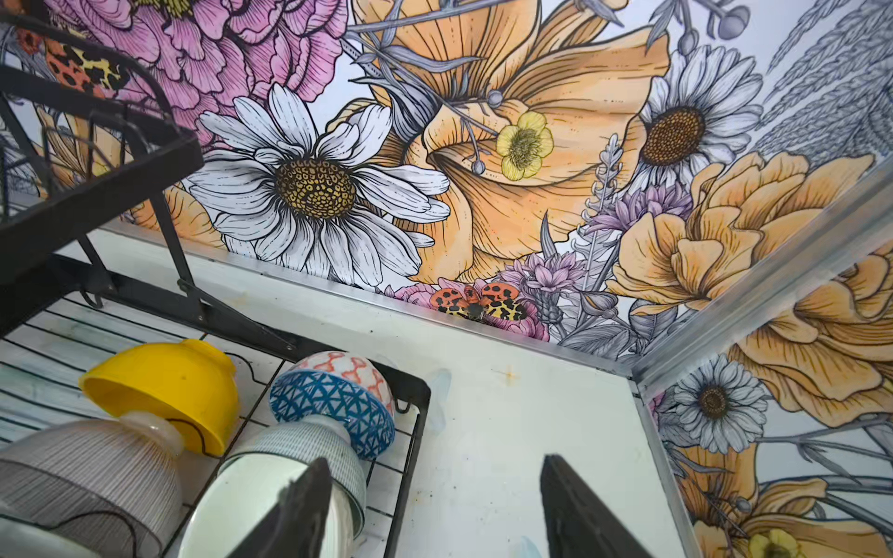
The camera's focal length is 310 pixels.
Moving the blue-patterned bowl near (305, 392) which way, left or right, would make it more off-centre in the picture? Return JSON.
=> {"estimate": "left"}
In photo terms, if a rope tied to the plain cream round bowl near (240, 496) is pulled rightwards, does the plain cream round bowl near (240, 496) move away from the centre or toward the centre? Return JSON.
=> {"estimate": "toward the centre"}
